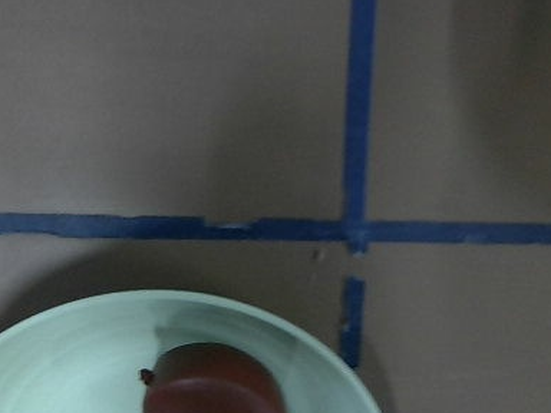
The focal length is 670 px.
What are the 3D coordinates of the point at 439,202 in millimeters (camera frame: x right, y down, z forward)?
(69, -2, 278)

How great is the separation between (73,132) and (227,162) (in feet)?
0.196

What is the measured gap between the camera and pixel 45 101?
25.4 centimetres

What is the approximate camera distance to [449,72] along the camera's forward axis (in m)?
0.263

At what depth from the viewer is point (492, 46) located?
26.1cm

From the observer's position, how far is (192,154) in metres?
0.264

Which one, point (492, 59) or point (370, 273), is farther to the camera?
point (370, 273)

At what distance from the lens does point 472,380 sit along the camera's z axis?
305 mm

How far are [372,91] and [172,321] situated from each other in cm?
12.4

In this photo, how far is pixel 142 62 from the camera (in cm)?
25.3

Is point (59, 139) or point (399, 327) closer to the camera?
point (59, 139)

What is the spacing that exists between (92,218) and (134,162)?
29mm

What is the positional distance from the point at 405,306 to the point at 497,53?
113 mm

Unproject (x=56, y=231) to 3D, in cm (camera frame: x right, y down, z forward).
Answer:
(-8.7, 1.0, 26.9)

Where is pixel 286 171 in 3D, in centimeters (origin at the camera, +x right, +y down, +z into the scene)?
(0.4, -1.4, 26.9)

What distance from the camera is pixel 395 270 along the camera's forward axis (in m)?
0.286

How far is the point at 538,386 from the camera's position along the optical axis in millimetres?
308

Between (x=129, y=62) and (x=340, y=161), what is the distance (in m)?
0.090

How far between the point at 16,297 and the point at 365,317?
0.480ft

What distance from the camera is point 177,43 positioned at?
252 millimetres

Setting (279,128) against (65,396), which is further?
(65,396)
